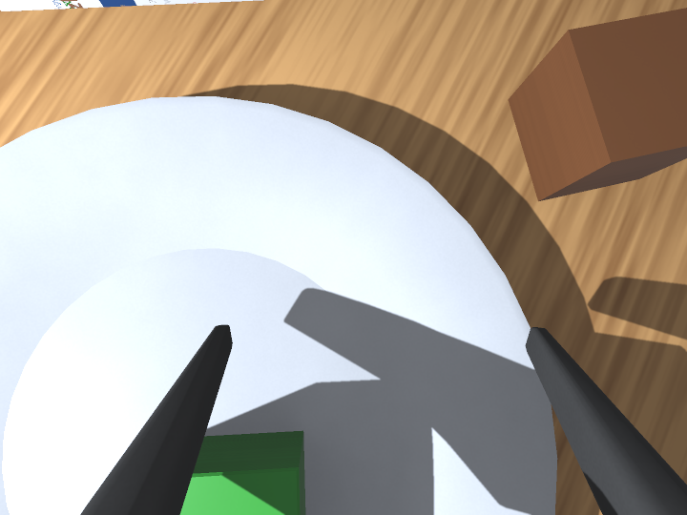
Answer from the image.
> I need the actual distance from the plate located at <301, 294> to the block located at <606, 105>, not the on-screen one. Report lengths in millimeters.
roughly 113 mm
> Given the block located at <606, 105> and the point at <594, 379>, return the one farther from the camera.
I think the point at <594, 379>.
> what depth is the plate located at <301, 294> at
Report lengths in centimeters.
The depth is 15.7 cm.
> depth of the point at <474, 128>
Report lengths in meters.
Its depth is about 0.174 m.
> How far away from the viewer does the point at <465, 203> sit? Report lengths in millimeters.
Roughly 169 mm from the viewpoint.
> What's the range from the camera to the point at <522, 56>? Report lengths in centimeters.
Depth: 17.9 cm.
